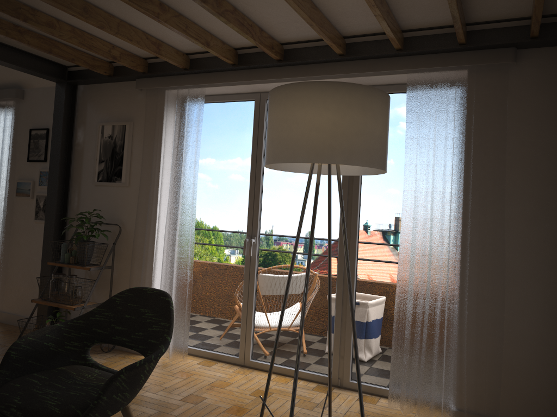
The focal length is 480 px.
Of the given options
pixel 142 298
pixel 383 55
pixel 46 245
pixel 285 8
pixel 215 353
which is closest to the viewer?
pixel 142 298

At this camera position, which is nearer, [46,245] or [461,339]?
[461,339]

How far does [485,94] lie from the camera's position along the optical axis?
119 inches

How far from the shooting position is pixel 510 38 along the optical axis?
291 centimetres

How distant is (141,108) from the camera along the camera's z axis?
425cm

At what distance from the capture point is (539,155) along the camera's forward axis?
114 inches

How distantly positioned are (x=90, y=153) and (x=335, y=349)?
280cm

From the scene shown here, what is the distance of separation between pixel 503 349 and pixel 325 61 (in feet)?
7.20

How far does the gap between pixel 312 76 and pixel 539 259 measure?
6.37ft

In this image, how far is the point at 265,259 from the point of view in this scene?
389 cm

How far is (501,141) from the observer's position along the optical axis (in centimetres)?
296

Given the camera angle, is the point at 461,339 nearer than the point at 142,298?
No

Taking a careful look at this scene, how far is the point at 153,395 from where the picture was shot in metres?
3.20

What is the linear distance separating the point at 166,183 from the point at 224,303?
1113 millimetres

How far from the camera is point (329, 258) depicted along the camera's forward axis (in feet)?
6.22

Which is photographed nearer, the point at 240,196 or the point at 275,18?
the point at 275,18

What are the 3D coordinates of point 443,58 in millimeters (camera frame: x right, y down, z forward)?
(1057, -835, 3097)

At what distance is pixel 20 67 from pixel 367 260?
3.24m

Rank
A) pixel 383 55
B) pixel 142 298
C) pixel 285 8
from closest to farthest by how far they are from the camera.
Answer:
pixel 142 298 → pixel 285 8 → pixel 383 55

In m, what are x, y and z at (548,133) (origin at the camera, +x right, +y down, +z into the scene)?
(1.62, -0.33, 2.89)

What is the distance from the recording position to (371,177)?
11.7 feet

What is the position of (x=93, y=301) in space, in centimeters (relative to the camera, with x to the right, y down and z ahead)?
(-166, 102, 434)

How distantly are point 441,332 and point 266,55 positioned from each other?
229 centimetres
